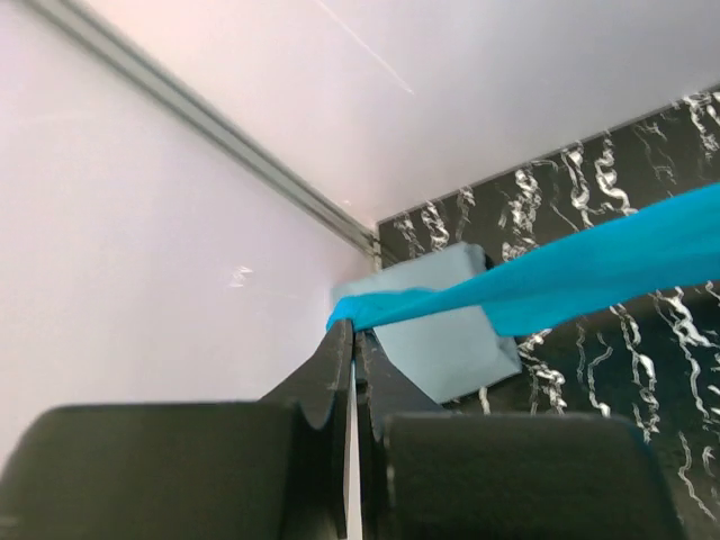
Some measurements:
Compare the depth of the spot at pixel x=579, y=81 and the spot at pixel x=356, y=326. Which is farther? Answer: The spot at pixel x=579, y=81.
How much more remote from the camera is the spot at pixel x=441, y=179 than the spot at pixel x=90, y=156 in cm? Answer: 30.4 centimetres.
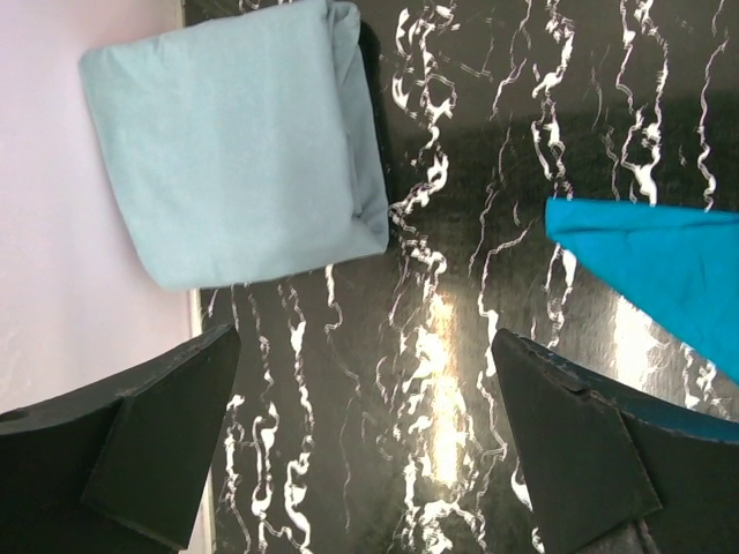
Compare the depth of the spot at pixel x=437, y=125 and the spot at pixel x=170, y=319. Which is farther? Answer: The spot at pixel x=170, y=319.
